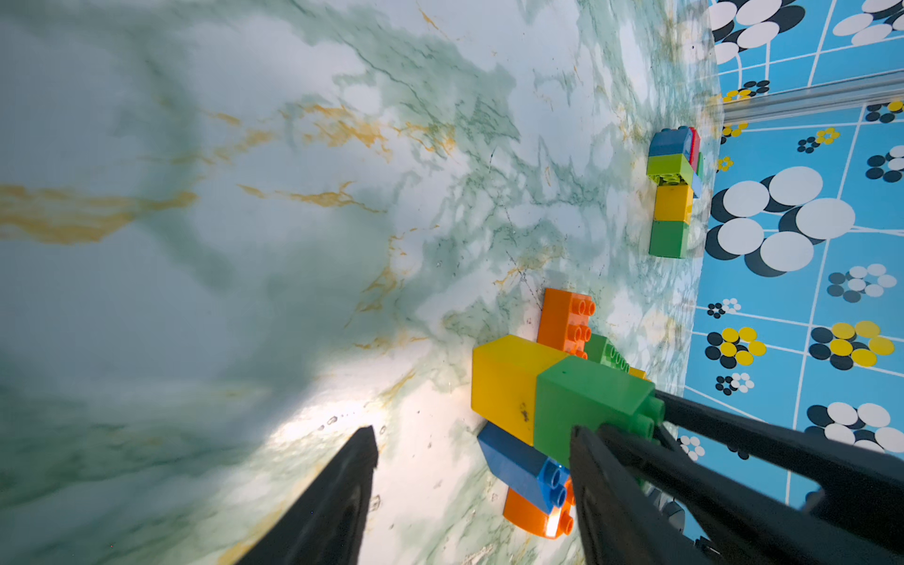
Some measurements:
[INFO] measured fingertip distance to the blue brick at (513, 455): 8.1 centimeters.
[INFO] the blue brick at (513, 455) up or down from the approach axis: Down.
